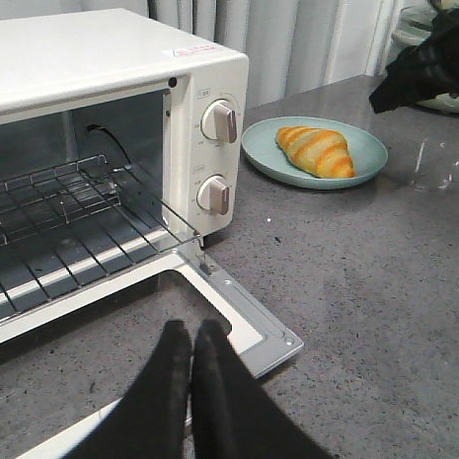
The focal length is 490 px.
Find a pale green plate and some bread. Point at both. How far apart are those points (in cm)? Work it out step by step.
Pale green plate: at (368, 153), depth ≈ 67.8 cm
Bread: at (318, 150), depth ≈ 62.8 cm
Offset in the image plane ≈ 8.2 cm
Depth offset = 67.8 - 62.8 = 5.0 cm
Total distance = sqrt(offset in the image plane^2 + depth offset^2) = sqrt(8.2^2 + 5.0^2) = 9.6 cm
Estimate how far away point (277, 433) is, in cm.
6.9
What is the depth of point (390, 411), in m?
0.357
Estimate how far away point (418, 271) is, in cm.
48.4
